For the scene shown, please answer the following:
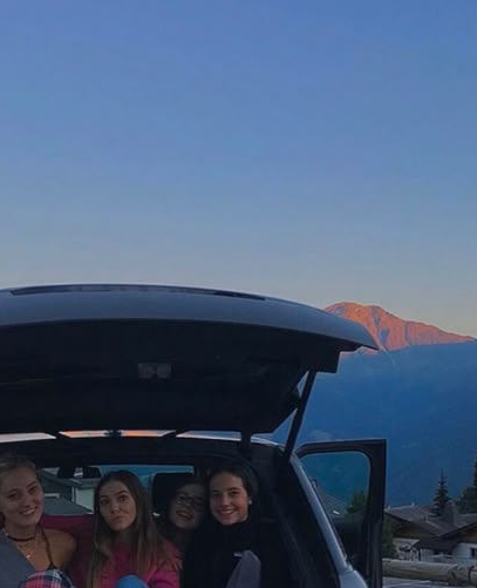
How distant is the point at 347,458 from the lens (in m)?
3.18

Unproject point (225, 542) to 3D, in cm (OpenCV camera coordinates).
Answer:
(-5, 97, 323)

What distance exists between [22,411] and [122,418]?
1.38ft

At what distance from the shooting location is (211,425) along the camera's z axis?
373 cm

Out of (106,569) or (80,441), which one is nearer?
(106,569)

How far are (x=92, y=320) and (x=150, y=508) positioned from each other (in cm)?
116

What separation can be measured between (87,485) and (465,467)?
609 centimetres

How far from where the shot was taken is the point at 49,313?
7.43 feet

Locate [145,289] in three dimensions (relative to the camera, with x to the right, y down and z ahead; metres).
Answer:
(-0.26, -0.01, 2.41)

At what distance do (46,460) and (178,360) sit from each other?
0.77m

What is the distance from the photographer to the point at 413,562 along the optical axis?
24.1 ft

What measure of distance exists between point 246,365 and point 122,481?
25.6 inches

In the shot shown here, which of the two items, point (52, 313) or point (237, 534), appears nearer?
point (52, 313)

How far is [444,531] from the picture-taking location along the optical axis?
6.25 metres

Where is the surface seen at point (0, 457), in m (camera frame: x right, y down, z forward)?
(-0.90, 0.62, 3.20)

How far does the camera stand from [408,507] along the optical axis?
6.65m

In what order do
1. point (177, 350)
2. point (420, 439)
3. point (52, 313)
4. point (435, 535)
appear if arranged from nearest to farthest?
point (52, 313), point (177, 350), point (435, 535), point (420, 439)

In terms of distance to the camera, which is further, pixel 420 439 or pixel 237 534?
pixel 420 439

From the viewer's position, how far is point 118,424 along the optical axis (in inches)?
142

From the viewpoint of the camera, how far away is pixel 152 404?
3.55m

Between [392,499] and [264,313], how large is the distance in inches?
45.0

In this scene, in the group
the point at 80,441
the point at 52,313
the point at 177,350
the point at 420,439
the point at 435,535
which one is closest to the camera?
the point at 52,313

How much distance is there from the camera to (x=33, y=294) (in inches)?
92.0
